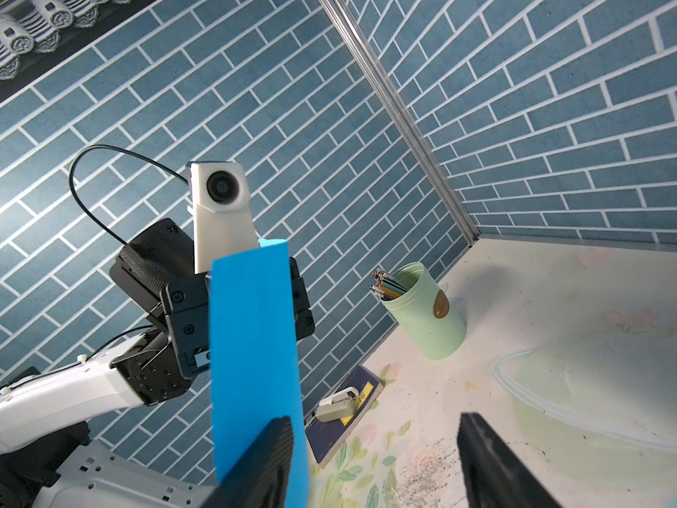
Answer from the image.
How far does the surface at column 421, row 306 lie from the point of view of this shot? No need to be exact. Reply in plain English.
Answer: The surface at column 421, row 306 lies at roughly 50 centimeters from the camera.
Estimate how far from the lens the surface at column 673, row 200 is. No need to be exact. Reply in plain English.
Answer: The surface at column 673, row 200 appears at a camera distance of 36 centimeters.
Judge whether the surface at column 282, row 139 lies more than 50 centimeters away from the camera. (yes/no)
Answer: Yes.
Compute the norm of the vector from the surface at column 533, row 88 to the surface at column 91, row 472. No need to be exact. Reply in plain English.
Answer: Between the surface at column 533, row 88 and the surface at column 91, row 472, the distance is 78 centimeters.
